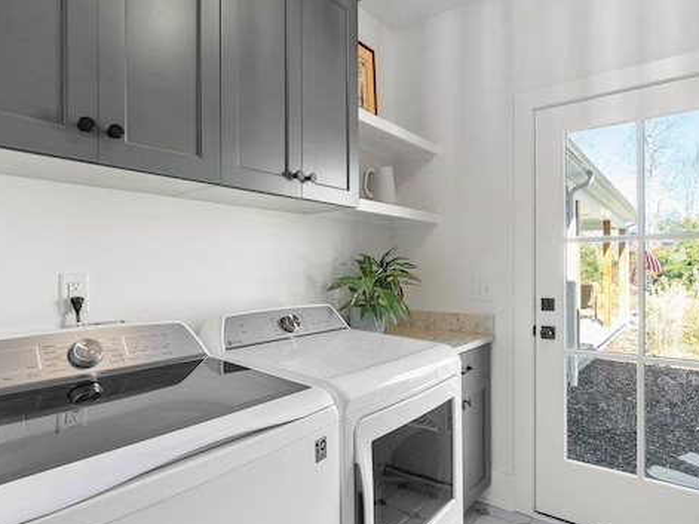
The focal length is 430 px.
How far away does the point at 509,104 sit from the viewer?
2.15m

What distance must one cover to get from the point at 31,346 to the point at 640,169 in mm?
2256

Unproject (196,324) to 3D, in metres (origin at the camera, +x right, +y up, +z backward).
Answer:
(-0.56, -0.23, -1.61)

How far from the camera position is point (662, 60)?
5.68 feet

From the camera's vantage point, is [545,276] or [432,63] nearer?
[545,276]

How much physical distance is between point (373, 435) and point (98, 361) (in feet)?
2.42

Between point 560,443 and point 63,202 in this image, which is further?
point 560,443

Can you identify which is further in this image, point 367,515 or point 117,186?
point 117,186

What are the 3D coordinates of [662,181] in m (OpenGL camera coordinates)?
(1.34, 0.34, -1.75)

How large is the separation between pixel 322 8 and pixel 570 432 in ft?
7.04

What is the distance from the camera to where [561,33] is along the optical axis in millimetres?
2007

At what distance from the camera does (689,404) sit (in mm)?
1667

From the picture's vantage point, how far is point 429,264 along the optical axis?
242 cm

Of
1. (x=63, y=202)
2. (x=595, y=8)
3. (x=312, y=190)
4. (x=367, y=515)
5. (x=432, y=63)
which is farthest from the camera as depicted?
(x=432, y=63)

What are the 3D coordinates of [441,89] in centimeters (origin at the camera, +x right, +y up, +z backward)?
(53, 97, -240)

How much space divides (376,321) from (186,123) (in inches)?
45.2

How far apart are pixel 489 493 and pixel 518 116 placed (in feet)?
6.37

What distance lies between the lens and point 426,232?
2.45m

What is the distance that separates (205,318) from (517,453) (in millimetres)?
1633

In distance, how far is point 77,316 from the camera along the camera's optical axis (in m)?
1.31

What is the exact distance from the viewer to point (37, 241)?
1.26 meters

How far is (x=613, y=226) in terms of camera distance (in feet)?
6.08

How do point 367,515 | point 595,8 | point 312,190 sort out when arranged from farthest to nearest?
1. point 595,8
2. point 312,190
3. point 367,515
